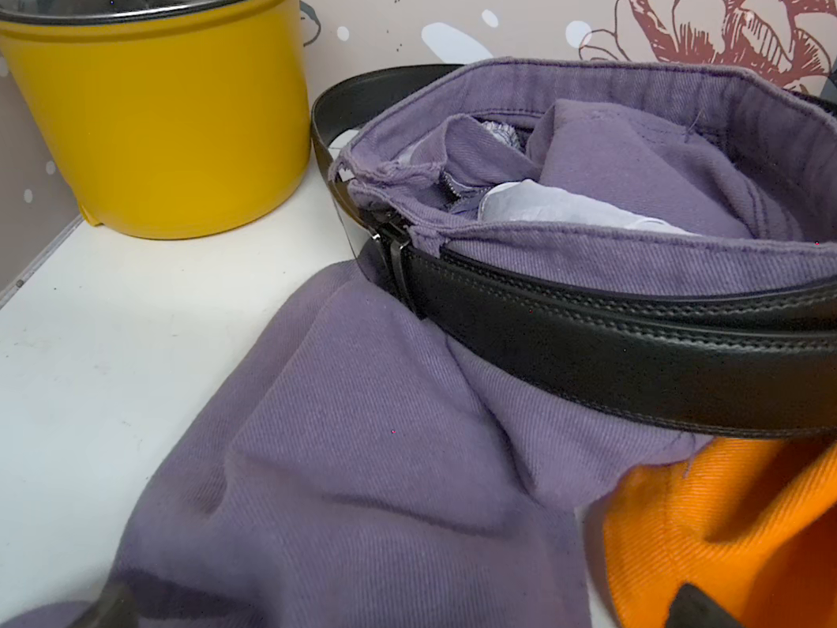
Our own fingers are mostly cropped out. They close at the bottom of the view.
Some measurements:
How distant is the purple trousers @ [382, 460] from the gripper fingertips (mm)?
Around 85 mm to the purple trousers @ [382, 460].
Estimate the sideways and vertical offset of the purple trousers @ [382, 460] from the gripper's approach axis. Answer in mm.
Shift 5 mm to the left and 36 mm down.
